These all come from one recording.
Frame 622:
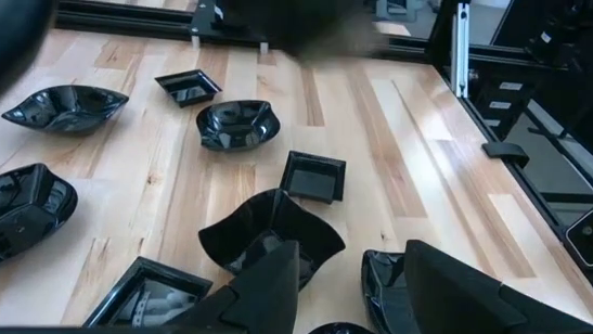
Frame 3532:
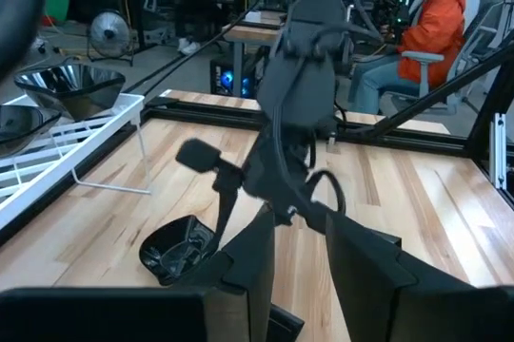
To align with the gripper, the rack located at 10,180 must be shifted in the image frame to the right.
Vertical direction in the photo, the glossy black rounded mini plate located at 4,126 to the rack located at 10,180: down.
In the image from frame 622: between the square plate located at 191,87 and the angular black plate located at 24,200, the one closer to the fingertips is the angular black plate.
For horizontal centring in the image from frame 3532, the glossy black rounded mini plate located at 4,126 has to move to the right.
